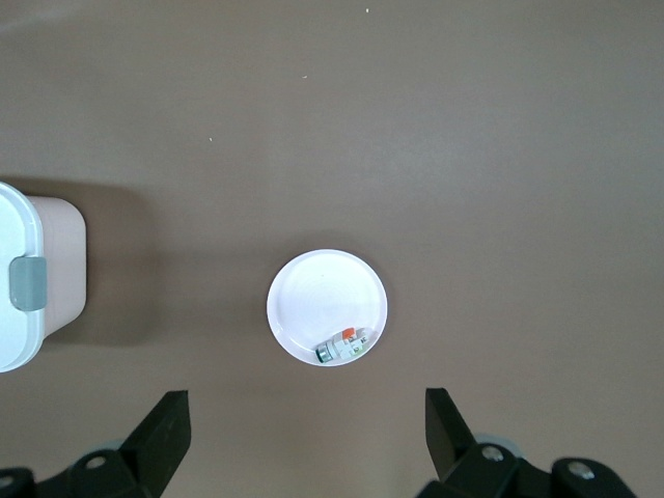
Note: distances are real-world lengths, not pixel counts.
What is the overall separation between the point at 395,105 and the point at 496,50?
16.5 centimetres

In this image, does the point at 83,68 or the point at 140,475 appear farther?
the point at 83,68

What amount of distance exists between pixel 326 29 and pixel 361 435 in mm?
635

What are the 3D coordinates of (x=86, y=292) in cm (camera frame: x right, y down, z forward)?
(-39.5, 6.6, 63.5)

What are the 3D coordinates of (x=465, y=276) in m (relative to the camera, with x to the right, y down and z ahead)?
(0.204, 0.040, 0.625)

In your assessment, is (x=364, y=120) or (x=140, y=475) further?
(x=364, y=120)

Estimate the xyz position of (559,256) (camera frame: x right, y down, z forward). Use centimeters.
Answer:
(34.9, 1.0, 61.8)

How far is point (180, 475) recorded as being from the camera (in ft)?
2.219

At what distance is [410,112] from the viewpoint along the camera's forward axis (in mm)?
594

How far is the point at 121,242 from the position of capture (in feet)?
2.052

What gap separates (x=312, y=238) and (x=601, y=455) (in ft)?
1.963

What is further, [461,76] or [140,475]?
[461,76]

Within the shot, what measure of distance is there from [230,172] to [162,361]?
326 mm

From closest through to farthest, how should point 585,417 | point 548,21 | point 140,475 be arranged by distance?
1. point 140,475
2. point 548,21
3. point 585,417

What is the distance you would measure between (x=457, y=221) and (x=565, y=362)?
29.2 centimetres

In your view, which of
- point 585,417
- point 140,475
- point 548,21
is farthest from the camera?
point 585,417

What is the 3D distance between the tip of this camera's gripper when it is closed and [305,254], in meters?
0.450

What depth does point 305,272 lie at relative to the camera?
0.623 metres

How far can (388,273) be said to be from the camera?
24.64 inches

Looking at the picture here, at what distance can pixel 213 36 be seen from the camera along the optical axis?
58.4 centimetres

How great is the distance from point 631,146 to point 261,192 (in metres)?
0.559

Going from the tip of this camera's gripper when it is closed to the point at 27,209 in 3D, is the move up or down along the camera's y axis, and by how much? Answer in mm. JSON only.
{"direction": "up", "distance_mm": 109}

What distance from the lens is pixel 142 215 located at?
2.032 feet

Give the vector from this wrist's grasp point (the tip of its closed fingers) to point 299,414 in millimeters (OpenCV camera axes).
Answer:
(-47, 210, 495)

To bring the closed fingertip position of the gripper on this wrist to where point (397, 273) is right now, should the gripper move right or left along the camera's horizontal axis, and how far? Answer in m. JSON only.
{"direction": "right", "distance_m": 0.110}

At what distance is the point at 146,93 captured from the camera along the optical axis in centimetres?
59.6

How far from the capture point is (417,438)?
66.1 centimetres
